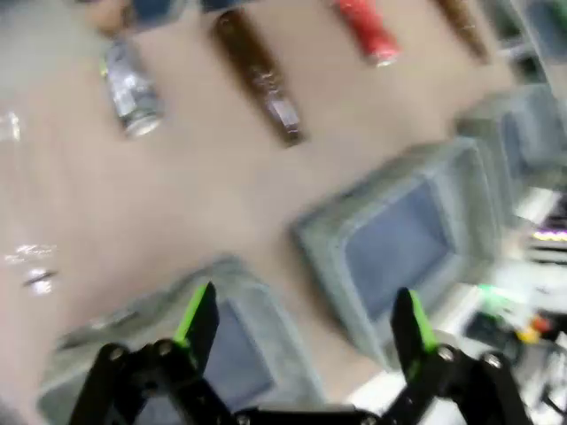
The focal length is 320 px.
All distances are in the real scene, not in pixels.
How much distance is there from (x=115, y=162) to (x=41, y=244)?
5.54 inches

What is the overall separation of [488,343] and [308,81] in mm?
733

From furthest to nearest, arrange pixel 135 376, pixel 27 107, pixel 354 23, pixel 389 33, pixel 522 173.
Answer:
pixel 522 173 → pixel 389 33 → pixel 354 23 → pixel 27 107 → pixel 135 376

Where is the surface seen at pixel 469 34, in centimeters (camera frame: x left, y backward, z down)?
(-39.4, -51.8, -38.7)

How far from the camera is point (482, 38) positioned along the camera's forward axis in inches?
23.24

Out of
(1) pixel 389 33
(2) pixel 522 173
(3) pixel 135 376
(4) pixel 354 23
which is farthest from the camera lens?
(2) pixel 522 173

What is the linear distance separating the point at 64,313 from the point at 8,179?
185mm

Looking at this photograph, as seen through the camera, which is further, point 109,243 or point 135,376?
point 109,243

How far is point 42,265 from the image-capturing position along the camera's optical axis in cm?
31.2

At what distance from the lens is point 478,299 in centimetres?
42.1

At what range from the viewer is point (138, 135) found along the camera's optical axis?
0.352 m

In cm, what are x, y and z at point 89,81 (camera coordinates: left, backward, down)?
(24.8, -33.1, -17.4)

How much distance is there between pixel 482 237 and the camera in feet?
1.500

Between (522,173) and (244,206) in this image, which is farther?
(522,173)

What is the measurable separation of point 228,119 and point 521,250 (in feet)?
3.015

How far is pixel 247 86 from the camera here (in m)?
0.391

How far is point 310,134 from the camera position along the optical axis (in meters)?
0.426

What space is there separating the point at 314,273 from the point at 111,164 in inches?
11.55

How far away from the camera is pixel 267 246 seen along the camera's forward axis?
1.328ft

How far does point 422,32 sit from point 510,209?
1.223ft

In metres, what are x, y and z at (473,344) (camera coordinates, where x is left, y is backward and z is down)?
(-0.528, -0.735, 0.355)

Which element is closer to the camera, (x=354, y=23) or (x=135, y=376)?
(x=135, y=376)

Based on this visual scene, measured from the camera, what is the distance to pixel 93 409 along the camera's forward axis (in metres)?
0.067
